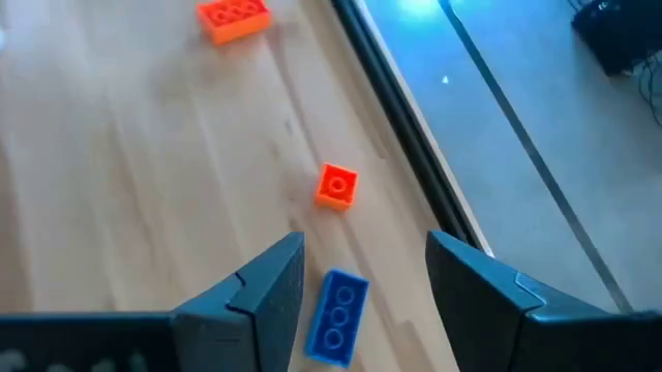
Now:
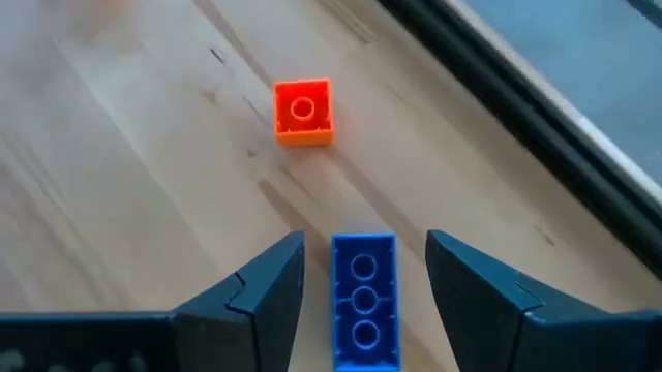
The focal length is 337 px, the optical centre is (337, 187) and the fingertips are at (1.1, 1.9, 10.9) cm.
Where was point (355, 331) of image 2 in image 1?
[328, 335]
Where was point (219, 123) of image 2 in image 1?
[276, 172]
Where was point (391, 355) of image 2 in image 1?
[345, 359]
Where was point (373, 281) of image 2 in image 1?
[349, 305]
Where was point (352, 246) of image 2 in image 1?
[341, 280]
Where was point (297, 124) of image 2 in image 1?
[331, 193]
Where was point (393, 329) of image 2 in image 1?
[351, 340]
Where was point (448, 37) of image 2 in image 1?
[430, 174]
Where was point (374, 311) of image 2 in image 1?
[343, 325]
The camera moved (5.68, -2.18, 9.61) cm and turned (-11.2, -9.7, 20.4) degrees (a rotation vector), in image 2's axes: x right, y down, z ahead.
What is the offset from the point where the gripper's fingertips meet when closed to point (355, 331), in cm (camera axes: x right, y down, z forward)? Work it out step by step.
In image 1: (328, 335)
Lens distortion: small
With the camera's turn undone = (328, 335) rotated by (11.2, 9.7, -20.4) degrees = (422, 250)
Shift in y = 250 - 331 = -81 px
Pixels from centre = 250 - 187 = 63 px
Depth = (focal length · move down - pixels from centre · move ahead) / shift = (337 · (-2.18) - 63 · 9.61) / (-81) = (-734.66 - 605.43) / (-81) = -1340.09 / (-81) = 16.5 cm
Right of the camera = (x - centre x) · depth / focal length = (355 - 337) · 16.5 / 337 = 0.9 cm
Down from the camera = (y - centre y) · depth / focal length = (331 - 187) · 16.5 / 337 = 7.1 cm
Offset = (right, down, depth) - fingertips = (0.9, 7.1, 16.5) - (1.1, 1.9, 10.9) = (-0.2, 5.2, 5.6) cm
Would closing now pinch that exact spot? no
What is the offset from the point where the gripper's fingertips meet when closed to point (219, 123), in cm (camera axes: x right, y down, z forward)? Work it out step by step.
In image 1: (276, 172)
Lens distortion: small
With the camera's turn undone = (276, 172) rotated by (11.2, 9.7, -20.4) degrees = (319, 119)
Shift in x = 319 - 219 = 100 px
Pixels from centre = 319 - 337 = -18 px
Depth = (focal length · move right - pixels from centre · move ahead) / shift = (337 · 5.68 - (-18) · 9.61) / 100 = (1914.16 - (-172.98)) / 100 = 2087.14 / 100 = 20.9 cm
Right of the camera = (x - centre x) · depth / focal length = (219 - 337) · 20.9 / 337 = -7.3 cm
Down from the camera = (y - centre y) · depth / focal length = (123 - 187) · 20.9 / 337 = -4.0 cm
Offset = (right, down, depth) - fingertips = (-7.3, -4.0, 20.9) - (1.1, 1.9, 10.9) = (-8.4, -5.9, 10.0) cm
Would closing now pinch that exact spot? no
